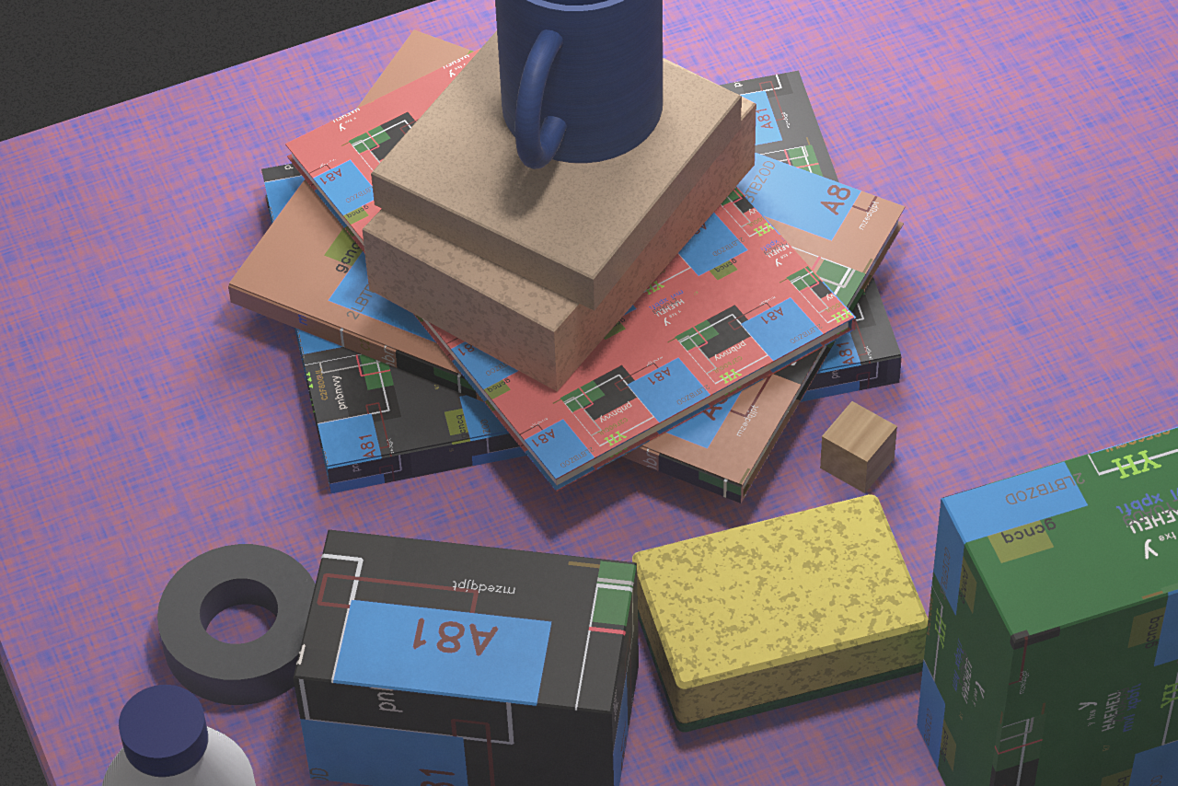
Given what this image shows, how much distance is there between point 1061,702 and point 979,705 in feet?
0.113

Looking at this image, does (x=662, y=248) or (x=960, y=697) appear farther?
(x=662, y=248)

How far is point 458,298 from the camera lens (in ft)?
4.539

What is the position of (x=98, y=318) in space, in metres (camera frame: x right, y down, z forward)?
(-0.217, -0.033, 1.470)

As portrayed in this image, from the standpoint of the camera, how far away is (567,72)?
1338 mm

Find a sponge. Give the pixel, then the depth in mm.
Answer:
(779,612), 1326 mm

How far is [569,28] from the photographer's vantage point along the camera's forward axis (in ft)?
4.322

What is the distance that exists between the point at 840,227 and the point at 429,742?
0.315m

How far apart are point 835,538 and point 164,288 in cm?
33.5

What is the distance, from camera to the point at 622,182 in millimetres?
1374

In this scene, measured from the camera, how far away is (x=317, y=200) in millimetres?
1468

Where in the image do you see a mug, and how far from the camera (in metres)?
(580, 76), 1.339 metres

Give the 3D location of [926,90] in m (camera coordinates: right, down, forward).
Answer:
(0.156, -0.140, 1.542)

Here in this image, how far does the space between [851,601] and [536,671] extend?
0.467 feet

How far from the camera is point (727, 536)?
1349 millimetres

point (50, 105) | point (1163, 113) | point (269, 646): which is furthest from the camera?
point (50, 105)

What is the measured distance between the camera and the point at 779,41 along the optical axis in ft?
5.126

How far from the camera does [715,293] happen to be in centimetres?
141.9

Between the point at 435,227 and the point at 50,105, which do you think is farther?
the point at 50,105
